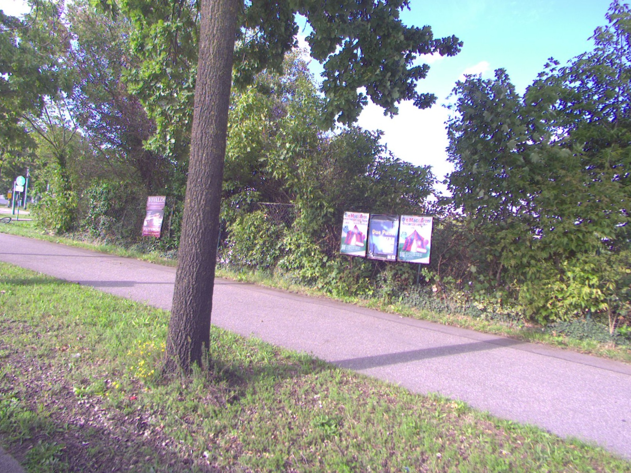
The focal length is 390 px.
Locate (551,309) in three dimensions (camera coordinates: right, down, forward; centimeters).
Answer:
(371, 110, 616)

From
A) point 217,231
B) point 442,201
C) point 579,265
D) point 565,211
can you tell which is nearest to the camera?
point 217,231

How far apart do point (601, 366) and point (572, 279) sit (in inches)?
71.6

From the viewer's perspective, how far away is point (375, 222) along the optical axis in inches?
309

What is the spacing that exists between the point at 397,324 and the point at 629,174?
4.93 m

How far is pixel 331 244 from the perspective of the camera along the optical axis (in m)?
10.0

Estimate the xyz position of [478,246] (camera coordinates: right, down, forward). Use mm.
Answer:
(3075, 186, 7386)

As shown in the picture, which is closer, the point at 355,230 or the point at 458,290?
the point at 458,290

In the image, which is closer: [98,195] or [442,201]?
[442,201]

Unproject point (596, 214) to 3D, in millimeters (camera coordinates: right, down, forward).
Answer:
(4334, -328, 6102)

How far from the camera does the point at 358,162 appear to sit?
27.0 feet

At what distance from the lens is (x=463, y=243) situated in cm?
817

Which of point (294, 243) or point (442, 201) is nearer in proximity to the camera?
point (442, 201)

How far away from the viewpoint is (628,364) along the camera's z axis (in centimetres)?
534

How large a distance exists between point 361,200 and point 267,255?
2.66 meters

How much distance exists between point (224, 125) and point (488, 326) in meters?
5.42

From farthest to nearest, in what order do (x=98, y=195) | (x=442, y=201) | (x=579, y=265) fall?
(x=98, y=195), (x=442, y=201), (x=579, y=265)

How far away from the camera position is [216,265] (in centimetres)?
337

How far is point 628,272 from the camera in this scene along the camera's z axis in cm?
556

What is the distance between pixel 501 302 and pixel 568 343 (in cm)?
111

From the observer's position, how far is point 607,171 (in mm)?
6265

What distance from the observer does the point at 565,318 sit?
20.4 feet

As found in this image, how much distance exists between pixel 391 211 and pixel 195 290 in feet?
13.4
